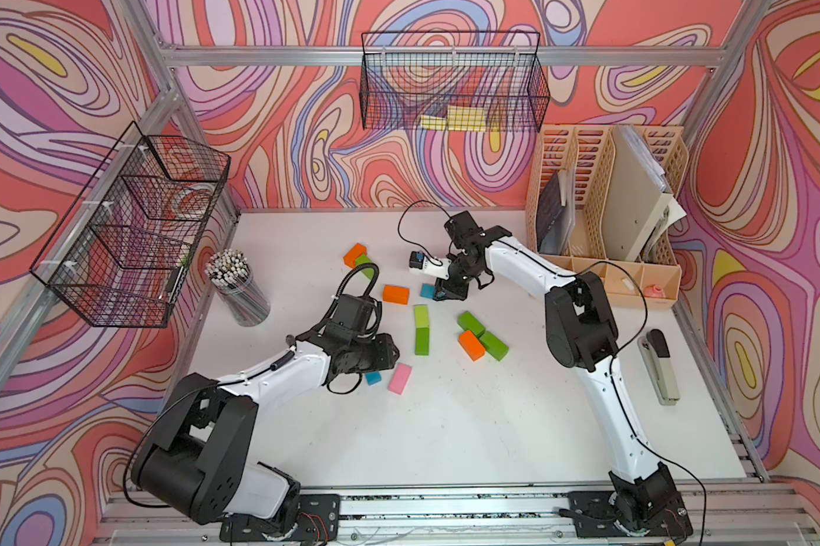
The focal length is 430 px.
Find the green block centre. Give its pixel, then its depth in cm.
(421, 336), 97.4 cm
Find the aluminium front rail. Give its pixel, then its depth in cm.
(760, 515), 76.7 cm
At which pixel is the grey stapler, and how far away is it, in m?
(654, 347), 0.913 m
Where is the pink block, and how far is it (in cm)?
(401, 373), 92.0 cm
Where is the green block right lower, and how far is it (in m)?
(496, 348), 0.939 m
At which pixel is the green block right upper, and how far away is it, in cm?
(467, 321), 98.8 cm
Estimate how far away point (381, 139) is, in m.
1.098
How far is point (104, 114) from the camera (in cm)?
77.3
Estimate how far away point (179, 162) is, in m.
0.986
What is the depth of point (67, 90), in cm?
68.7
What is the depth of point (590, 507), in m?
0.754
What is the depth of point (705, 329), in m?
1.025
